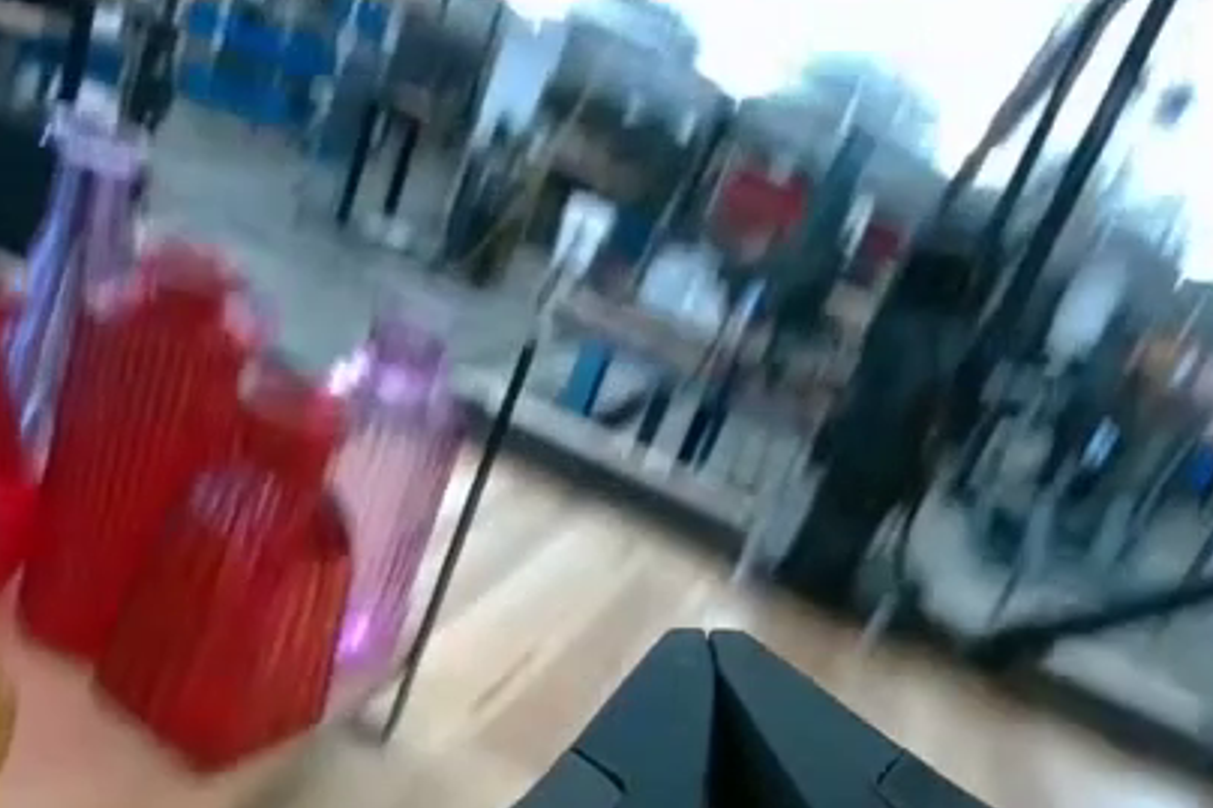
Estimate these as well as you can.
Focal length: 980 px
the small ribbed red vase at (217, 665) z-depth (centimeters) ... 27.9
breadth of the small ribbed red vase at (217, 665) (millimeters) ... 57
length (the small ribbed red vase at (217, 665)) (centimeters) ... 10.4
